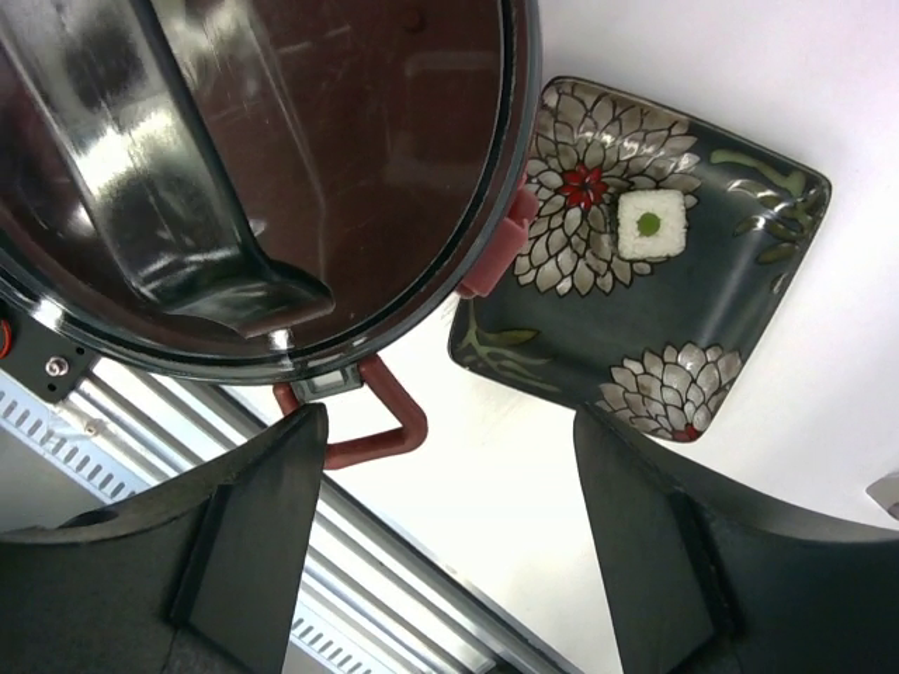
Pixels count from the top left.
Query: If a vertical line is drawn on the image halfway between the red side handle at [398, 441] and the small white square at [651, 214], is the red side handle at [398, 441] to its right or left?
Result: Left.
Query: First claim: the small white square at [651, 214] is closer to the camera than the red side handle at [398, 441]. Second claim: the red side handle at [398, 441] is closer to the camera than the small white square at [651, 214]. Which should be accepted, the second claim or the first claim?
Result: The second claim.
Query: To move the view from the small white square at [651, 214] over to the red side handle at [398, 441], should the camera pan right or left?
Result: Left.
Query: If x were measured leftward from the right edge, which of the black square flower-patterned plate at [648, 340] and the image centre would have the higher x, the object or the centre?
Result: The centre.
Query: Would a depth camera at this viewpoint give the small white square at [651, 214] a greater depth reading than the red side handle at [398, 441]?
Result: Yes.
